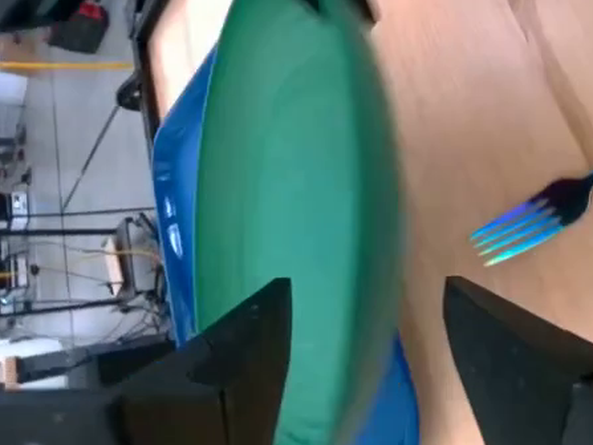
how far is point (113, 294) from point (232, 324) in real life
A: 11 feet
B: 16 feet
A
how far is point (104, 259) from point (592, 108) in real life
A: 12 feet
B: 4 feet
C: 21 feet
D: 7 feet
A
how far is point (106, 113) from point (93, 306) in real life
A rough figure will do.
6 feet
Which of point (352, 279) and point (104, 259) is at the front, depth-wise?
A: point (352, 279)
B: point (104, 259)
A
